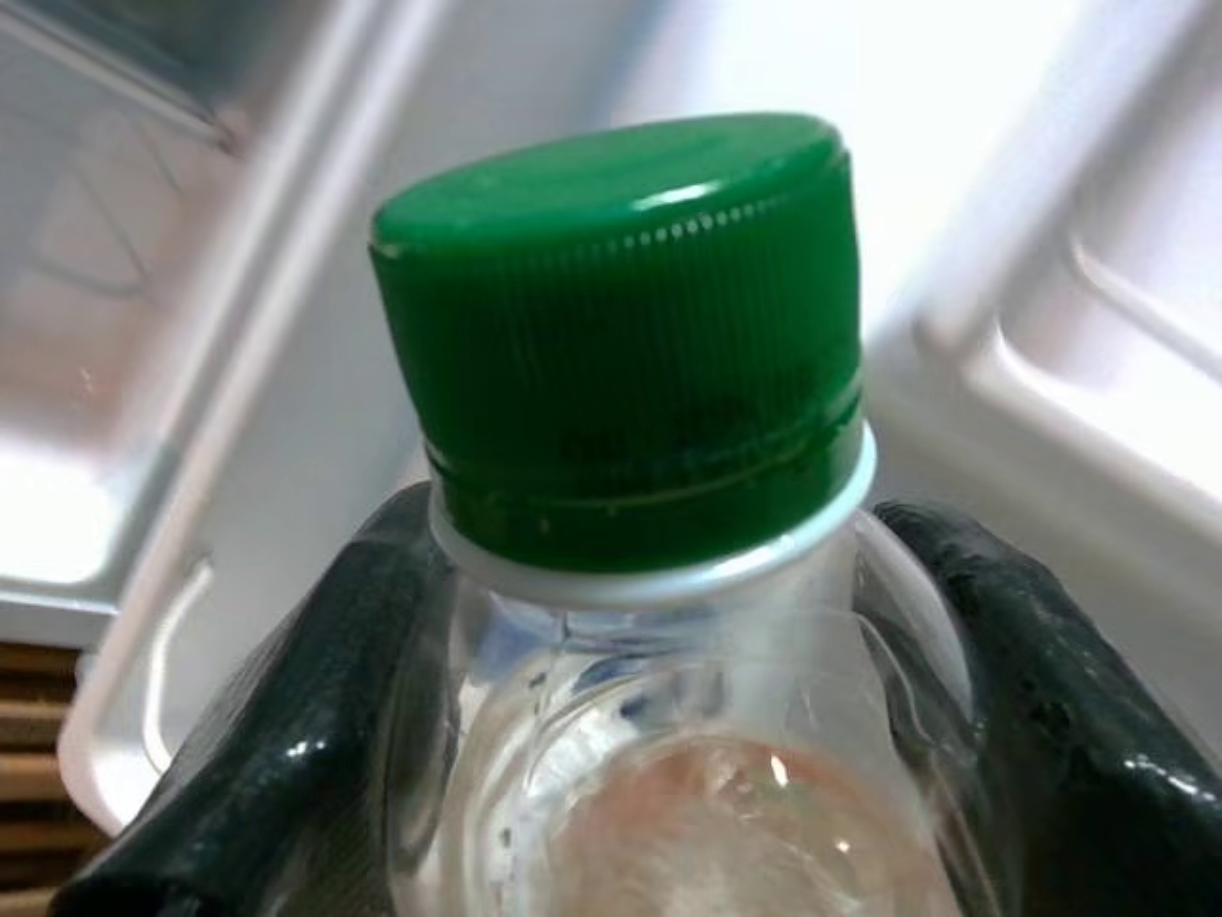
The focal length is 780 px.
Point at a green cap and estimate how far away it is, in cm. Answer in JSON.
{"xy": [652, 383], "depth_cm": 5.4}
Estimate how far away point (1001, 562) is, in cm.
7.1
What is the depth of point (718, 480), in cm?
5.7
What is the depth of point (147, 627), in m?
0.210
